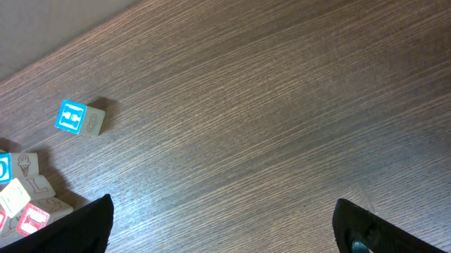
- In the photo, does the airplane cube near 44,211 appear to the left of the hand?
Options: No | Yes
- Yes
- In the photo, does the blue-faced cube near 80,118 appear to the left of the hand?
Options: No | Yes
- Yes
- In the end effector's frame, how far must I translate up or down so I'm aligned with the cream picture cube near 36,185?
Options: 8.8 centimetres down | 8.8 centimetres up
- 8.8 centimetres down
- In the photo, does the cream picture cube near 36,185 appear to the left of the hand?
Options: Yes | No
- Yes
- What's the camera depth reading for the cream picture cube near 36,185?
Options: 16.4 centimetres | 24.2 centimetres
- 24.2 centimetres
